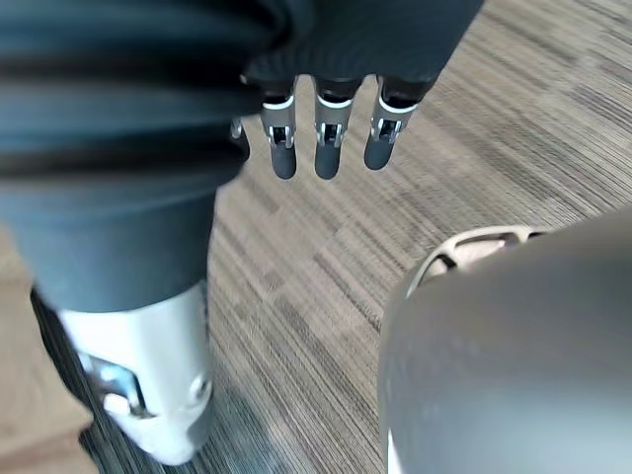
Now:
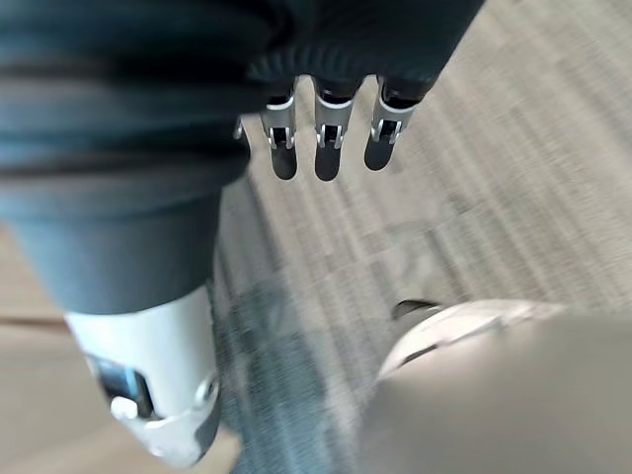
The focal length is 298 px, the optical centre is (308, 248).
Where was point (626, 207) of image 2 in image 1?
[456, 189]
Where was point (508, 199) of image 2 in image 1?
[365, 210]
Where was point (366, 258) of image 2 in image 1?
[267, 298]
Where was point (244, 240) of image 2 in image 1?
hidden
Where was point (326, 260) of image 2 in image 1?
[234, 311]
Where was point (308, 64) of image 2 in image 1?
on the gripper
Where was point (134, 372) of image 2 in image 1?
on the gripper
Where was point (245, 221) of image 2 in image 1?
hidden
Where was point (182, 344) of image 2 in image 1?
on the gripper
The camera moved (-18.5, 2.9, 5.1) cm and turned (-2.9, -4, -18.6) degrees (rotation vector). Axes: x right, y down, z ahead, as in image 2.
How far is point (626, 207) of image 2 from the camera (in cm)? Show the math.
Same point in image 1: (456, 189)
Lens distortion: too large to triangulate
Estimated depth ≈ 48.3 cm
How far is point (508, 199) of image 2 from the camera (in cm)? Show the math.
Same point in image 1: (365, 210)
Lens distortion: small
With the camera's turn undone = (365, 210) rotated by (2.9, 4, 18.6) degrees = (399, 218)
Shift in x = 399 − 508 = -109 px
Pixels from centre = 399 − 308 = 91 px
Depth = (focal length × move right − pixels from centre × move ahead) / shift = (298 × (-18.5) − 91 × 5.1) / (-109) = (-5513 − 464.1) / (-109) = -5977.1 / (-109) = 54.8 cm
